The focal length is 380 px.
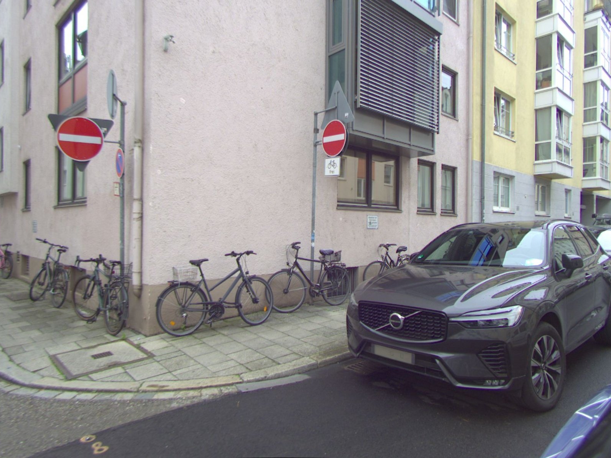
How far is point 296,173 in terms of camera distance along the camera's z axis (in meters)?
6.93

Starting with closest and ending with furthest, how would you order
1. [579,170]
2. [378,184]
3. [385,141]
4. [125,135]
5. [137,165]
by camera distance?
1. [137,165]
2. [125,135]
3. [385,141]
4. [378,184]
5. [579,170]

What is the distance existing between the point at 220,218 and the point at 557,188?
16572mm

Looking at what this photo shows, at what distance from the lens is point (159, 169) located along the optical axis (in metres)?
5.21

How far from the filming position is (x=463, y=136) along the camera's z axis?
11.3 m

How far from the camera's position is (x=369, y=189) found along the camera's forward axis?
8461 millimetres

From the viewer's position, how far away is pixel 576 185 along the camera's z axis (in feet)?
62.7

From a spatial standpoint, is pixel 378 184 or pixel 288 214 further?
pixel 378 184

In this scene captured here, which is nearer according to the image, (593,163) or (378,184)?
(378,184)

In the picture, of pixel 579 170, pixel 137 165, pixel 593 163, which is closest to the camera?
pixel 137 165

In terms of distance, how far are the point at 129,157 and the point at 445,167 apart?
336 inches

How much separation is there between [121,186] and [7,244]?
330 inches

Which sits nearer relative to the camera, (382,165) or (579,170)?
(382,165)

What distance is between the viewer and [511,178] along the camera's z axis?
556 inches

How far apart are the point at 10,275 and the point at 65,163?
16.7 feet

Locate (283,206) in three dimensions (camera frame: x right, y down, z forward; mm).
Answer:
(-392, -389, 6759)

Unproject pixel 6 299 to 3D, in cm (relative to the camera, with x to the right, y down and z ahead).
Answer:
(-623, 141, 756)

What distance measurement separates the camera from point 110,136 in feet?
19.2

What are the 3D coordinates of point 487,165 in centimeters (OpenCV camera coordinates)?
(578, -194, 1238)

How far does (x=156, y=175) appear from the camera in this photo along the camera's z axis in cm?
518

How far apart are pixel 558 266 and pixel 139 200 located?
5080mm

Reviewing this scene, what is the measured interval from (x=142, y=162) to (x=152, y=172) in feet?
0.90

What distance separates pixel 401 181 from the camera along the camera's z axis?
9.24 metres
